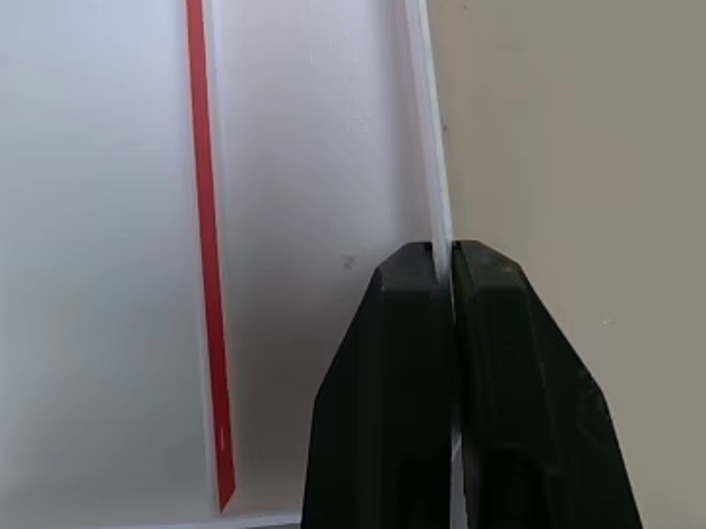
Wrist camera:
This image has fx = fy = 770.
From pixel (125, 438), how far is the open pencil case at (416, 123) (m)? 0.070 metres
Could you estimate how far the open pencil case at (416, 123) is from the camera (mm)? 128 millimetres
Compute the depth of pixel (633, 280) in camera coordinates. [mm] 120 millimetres
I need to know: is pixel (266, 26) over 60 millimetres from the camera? Yes
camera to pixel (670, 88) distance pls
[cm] 12.7 centimetres
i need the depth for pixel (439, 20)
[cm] 13.1 centimetres
